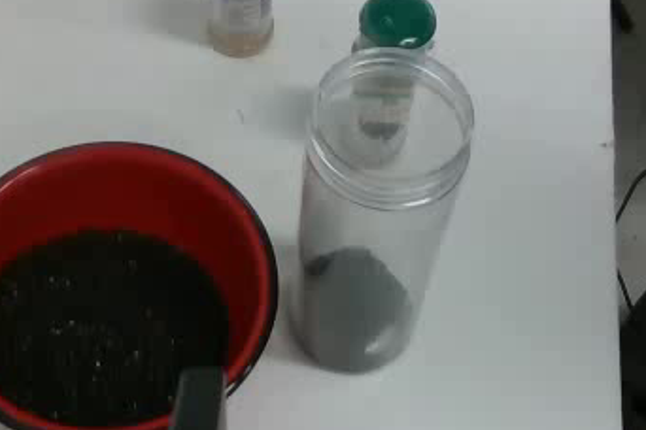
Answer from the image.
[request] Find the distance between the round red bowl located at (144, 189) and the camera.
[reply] 22.2 inches
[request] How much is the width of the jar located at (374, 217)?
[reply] 2.3 inches
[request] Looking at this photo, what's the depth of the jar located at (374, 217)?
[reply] 17.1 inches
